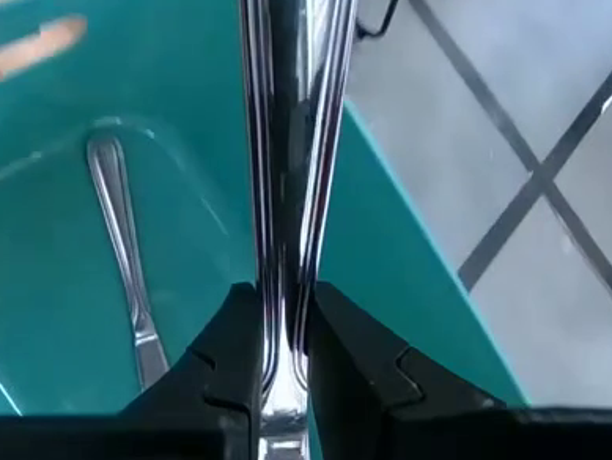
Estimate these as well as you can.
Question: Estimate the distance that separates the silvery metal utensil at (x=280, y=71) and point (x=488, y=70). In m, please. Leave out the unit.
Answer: 1.922

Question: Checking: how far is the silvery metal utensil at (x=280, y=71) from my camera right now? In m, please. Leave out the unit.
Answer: 0.093

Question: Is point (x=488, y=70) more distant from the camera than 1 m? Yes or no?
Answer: Yes

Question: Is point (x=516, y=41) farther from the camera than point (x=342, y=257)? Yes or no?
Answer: Yes

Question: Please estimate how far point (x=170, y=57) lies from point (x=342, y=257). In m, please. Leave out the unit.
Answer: 0.127

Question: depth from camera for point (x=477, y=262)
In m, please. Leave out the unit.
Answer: 1.661

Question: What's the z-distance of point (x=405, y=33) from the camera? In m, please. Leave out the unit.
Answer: 1.647

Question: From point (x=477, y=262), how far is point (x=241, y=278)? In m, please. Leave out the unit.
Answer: 1.477

